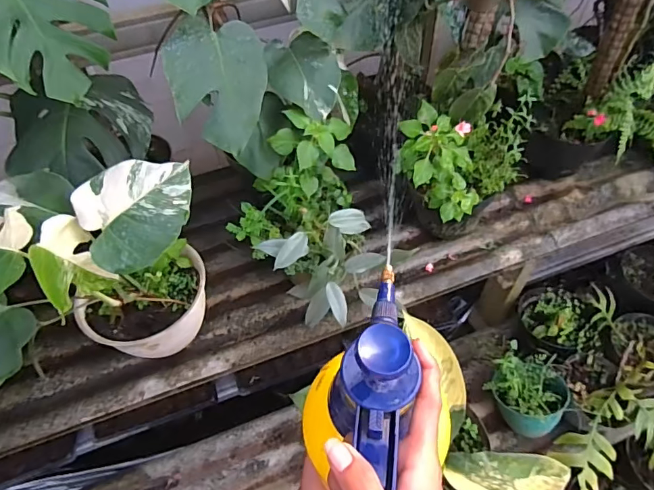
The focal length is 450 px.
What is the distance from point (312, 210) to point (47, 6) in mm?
496

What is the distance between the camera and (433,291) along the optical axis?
905 mm

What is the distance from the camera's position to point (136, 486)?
989 mm

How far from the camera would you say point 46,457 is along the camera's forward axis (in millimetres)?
1015

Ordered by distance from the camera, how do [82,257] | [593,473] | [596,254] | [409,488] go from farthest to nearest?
[596,254] → [593,473] → [82,257] → [409,488]

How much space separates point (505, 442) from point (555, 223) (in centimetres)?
50.5

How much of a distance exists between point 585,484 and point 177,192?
95.5cm

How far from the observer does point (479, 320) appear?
1.22 meters

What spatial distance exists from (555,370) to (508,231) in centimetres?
32.5

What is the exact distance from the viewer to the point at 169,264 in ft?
2.60

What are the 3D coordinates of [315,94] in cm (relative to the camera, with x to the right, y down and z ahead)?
(-1.9, -24.6, 73.8)

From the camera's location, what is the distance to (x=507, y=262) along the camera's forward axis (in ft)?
3.08

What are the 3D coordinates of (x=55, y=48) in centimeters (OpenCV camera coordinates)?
(-39.3, -28.5, 65.4)

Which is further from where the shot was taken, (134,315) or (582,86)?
(582,86)

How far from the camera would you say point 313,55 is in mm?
731

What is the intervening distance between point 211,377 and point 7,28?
62.6 centimetres

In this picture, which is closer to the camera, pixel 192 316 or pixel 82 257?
pixel 82 257

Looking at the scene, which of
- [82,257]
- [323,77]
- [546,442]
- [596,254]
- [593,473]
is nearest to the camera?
[82,257]

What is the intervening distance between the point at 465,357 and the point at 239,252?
0.63 metres

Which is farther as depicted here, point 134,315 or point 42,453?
point 42,453

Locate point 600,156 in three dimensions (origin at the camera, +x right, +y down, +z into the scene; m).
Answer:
(0.670, -0.217, 1.104)

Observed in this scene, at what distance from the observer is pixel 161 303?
30.91 inches

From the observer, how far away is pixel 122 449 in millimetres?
1421
